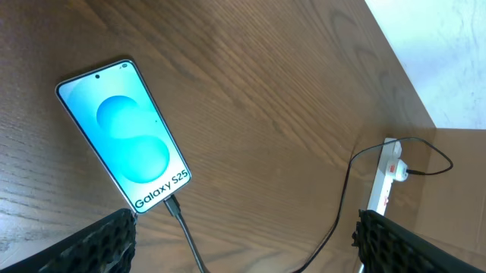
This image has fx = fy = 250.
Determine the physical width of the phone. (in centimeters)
Around 6.9 cm across.
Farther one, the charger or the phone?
The more distant is the charger.
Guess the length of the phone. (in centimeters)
14.4 cm end to end.
